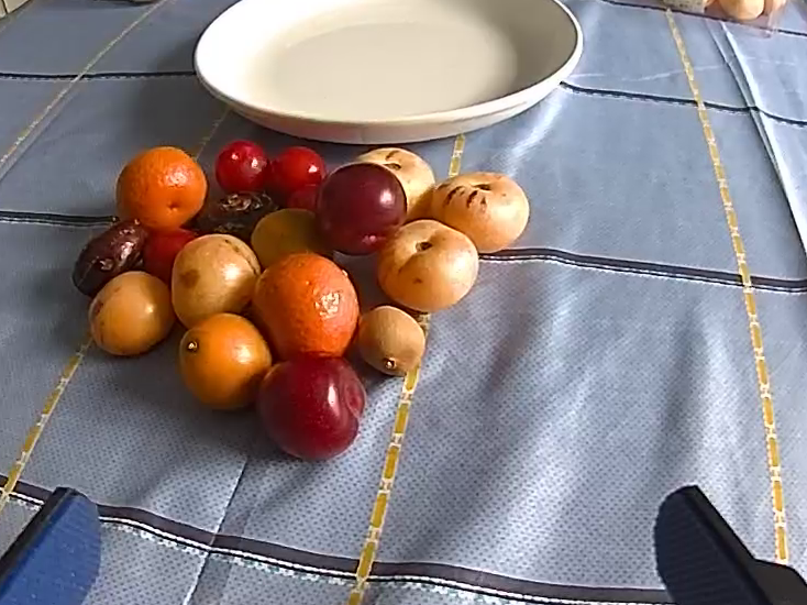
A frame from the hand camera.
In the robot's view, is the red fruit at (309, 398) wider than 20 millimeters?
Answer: Yes
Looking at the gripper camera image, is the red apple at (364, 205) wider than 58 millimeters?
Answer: No
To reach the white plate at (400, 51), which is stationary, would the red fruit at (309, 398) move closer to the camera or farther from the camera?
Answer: Farther
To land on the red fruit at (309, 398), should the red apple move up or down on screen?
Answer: Down
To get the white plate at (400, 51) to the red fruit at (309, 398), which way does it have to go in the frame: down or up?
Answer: Down
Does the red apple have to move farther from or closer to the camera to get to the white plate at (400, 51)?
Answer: Farther
